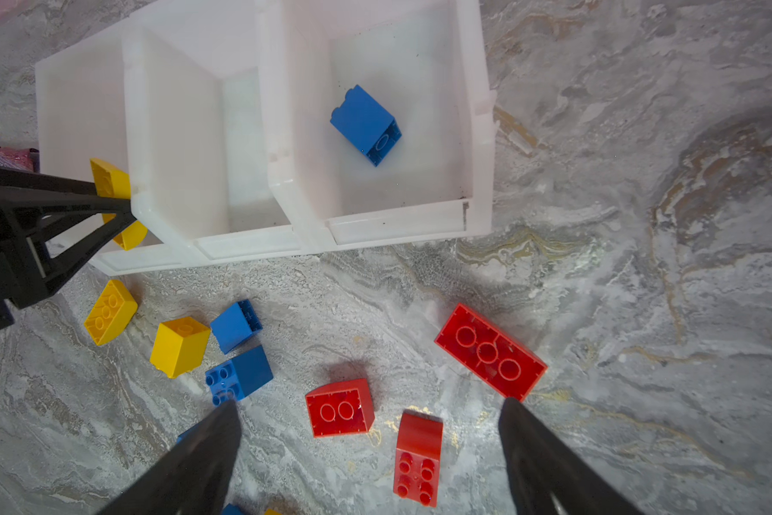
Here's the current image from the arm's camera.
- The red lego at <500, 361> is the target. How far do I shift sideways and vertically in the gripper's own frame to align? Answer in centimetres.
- 9.1cm right / 6.1cm down
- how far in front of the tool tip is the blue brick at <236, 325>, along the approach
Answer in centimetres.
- 14.9cm
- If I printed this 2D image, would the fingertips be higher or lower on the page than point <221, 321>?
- lower
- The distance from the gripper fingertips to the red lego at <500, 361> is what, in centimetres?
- 13.5cm
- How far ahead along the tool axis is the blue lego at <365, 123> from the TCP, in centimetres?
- 16.0cm
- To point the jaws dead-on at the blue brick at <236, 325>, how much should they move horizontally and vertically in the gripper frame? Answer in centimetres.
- 11.7cm left / 9.0cm down
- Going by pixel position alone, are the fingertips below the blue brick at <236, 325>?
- yes
